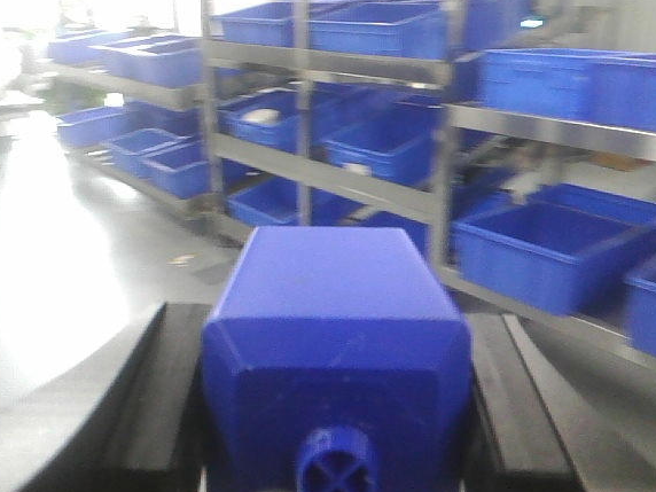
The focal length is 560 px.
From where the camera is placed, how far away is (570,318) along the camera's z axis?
1489mm

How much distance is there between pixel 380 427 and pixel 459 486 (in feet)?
0.070

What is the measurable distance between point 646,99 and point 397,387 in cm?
153.2

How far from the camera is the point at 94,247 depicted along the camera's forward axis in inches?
112.97

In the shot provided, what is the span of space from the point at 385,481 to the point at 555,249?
1996 mm

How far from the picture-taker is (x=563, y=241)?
1915 mm

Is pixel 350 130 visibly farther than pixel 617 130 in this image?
Yes

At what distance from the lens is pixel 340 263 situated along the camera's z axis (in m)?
0.107

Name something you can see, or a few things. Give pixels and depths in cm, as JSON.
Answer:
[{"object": "shorter blue block", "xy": [332, 342], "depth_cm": 8.5}, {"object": "small round knob", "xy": [334, 471], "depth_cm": 8.4}]

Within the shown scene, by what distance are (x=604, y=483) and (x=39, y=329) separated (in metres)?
2.387

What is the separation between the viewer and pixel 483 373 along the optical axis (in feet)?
0.306

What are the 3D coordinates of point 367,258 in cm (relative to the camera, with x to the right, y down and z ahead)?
(0.8, 0.2, 11.0)

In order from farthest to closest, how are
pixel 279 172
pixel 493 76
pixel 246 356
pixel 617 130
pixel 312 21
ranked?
pixel 279 172 > pixel 312 21 > pixel 493 76 > pixel 617 130 > pixel 246 356

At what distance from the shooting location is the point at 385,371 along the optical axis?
8.2 centimetres

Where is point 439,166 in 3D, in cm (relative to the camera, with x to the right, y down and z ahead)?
(34.0, -24.1, 171.8)

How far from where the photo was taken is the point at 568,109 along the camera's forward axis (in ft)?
4.895

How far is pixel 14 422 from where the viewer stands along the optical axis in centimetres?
7.4
